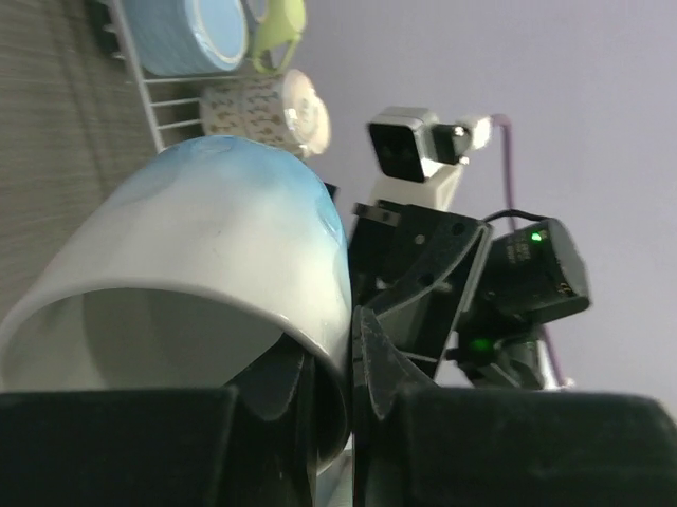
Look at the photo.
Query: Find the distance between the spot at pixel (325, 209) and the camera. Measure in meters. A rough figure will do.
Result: 0.13
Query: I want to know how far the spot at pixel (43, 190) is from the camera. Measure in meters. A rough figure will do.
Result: 0.40
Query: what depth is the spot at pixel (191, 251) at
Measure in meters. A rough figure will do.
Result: 0.10
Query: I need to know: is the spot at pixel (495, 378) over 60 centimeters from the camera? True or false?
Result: false
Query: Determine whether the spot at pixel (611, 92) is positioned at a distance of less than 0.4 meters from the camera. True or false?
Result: false
